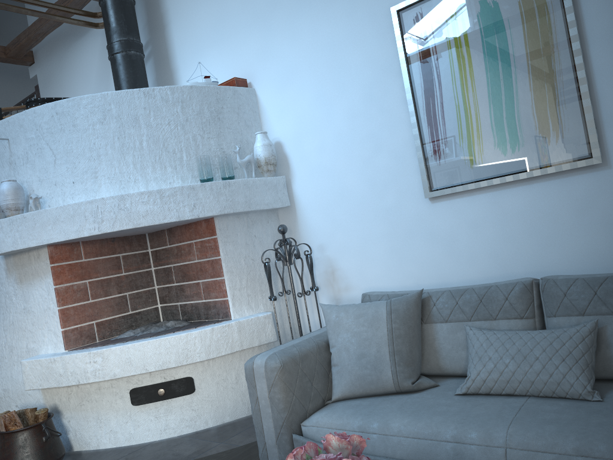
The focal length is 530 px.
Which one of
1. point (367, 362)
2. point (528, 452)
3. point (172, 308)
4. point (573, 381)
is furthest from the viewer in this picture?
point (172, 308)

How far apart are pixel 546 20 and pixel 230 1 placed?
2.39 metres

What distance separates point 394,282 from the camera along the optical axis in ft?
11.3

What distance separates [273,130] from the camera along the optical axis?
13.0ft

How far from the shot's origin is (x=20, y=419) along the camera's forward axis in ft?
10.8

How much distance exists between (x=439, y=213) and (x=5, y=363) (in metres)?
3.23

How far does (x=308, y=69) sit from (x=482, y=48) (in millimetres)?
1240

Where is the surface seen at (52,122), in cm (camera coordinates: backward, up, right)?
(-354, 72, -169)

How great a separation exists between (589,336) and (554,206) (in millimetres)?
936

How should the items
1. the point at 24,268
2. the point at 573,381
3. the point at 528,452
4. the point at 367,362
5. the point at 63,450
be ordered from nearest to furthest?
the point at 528,452 → the point at 573,381 → the point at 367,362 → the point at 63,450 → the point at 24,268

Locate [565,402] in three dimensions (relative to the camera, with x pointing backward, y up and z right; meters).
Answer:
(-1.98, -0.64, 0.97)

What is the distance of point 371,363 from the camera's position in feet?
8.02

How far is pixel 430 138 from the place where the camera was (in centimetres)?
317

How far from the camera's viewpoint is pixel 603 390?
2031 millimetres

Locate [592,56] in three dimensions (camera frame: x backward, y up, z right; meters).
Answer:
(-2.64, 0.86, 1.42)

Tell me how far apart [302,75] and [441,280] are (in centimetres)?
171

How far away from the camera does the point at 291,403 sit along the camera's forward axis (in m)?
2.42

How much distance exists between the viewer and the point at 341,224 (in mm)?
3670

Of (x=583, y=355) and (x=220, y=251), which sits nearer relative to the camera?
(x=583, y=355)

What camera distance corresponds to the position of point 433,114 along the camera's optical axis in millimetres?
3145

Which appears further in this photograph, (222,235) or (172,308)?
(172,308)

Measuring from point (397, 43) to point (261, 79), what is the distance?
1166 millimetres

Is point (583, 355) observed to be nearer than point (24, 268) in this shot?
Yes
